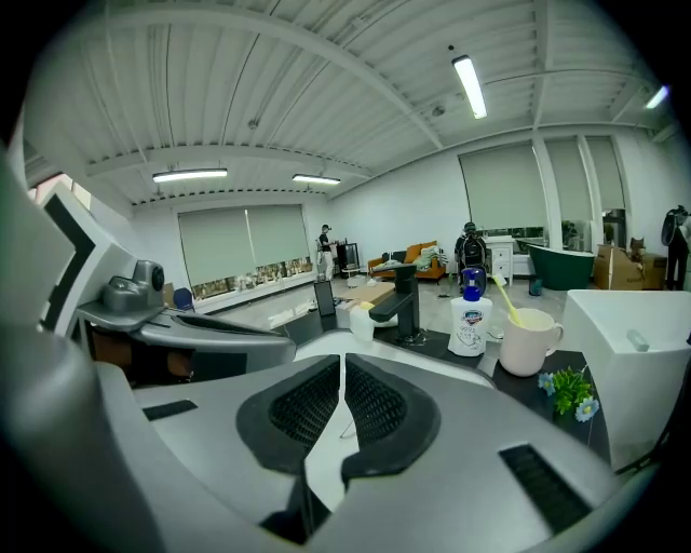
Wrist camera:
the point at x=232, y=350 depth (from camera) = 8 cm
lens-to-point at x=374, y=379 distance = 7 cm
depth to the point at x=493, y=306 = 164 cm
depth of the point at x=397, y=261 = 376 cm
